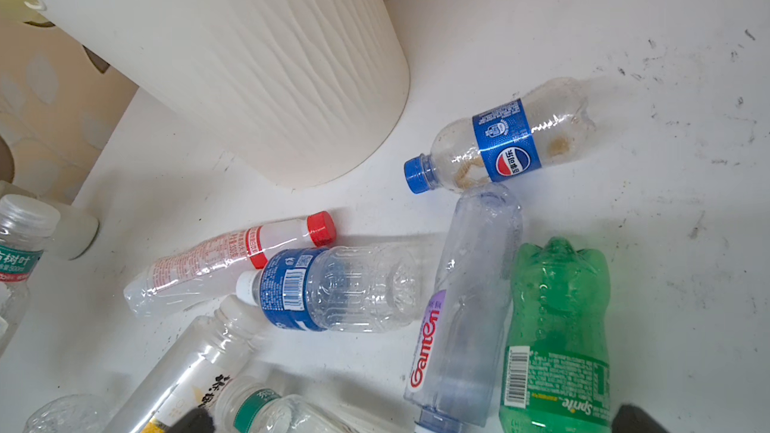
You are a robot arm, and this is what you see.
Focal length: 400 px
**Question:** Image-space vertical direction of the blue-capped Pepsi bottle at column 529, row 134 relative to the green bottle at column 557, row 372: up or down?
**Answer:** up

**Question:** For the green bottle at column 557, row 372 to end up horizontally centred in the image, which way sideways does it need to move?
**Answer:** left

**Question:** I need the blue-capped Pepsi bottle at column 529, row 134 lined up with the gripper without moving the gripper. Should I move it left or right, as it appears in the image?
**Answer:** left

